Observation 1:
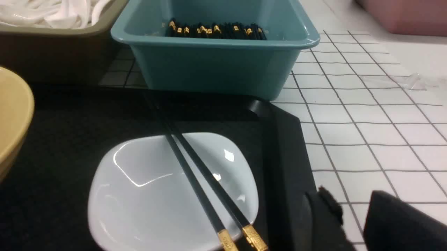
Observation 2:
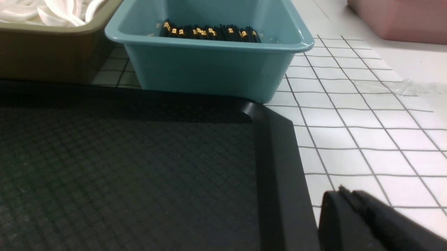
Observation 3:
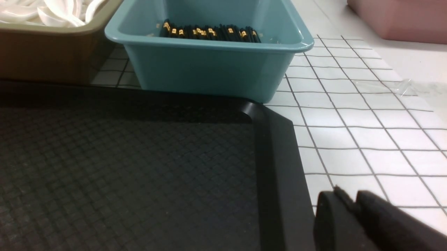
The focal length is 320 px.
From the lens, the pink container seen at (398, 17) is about 59.7 cm away.
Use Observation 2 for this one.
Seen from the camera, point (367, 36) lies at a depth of 64.1 cm.
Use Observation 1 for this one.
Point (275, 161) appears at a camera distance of 30.4 cm.
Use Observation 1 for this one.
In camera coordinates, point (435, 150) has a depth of 36.0 cm.
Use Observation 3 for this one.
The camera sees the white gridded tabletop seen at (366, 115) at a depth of 42.1 cm.
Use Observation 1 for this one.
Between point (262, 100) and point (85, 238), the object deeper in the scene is point (262, 100).
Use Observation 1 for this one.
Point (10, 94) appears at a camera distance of 26.7 cm.
